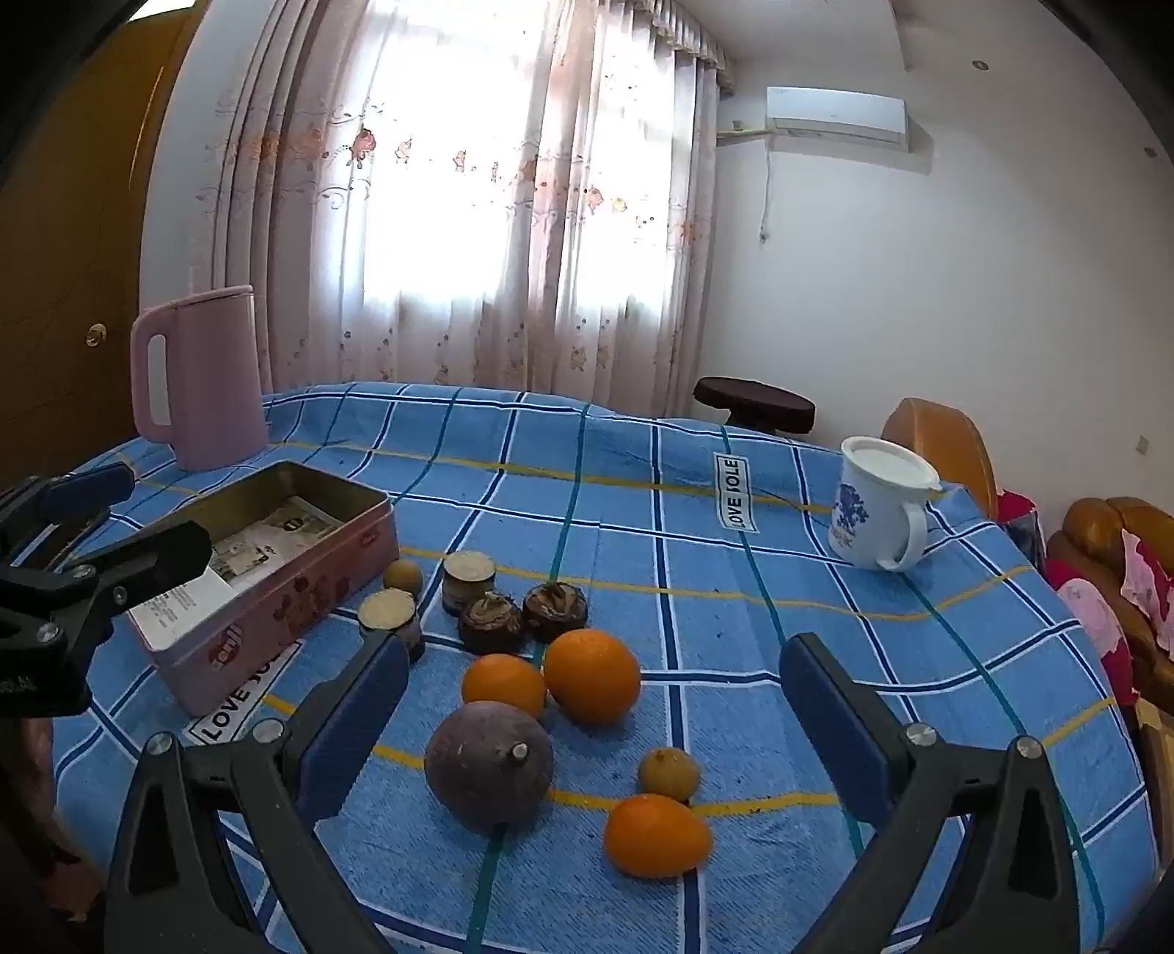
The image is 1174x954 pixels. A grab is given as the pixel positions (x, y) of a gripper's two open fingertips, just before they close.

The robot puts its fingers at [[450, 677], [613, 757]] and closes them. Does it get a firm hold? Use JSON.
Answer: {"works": false, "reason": "slips"}

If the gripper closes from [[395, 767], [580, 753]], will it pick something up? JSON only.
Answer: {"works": true}

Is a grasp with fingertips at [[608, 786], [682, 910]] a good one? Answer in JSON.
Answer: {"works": true}

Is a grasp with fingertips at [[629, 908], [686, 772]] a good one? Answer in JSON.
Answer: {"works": false, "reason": "blocked"}

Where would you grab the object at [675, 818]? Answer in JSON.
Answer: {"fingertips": [[599, 806], [713, 873]]}

